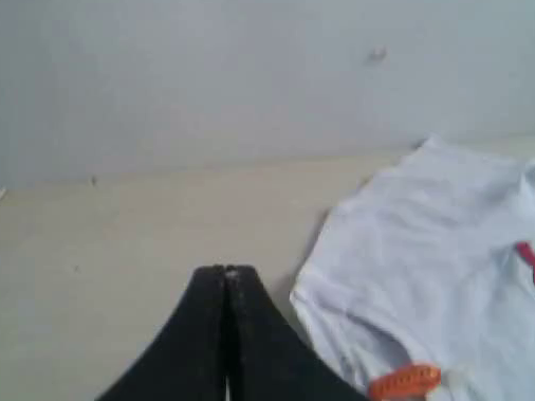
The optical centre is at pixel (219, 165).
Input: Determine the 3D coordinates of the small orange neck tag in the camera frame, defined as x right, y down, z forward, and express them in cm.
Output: (12.7, 13.9, 34.2)
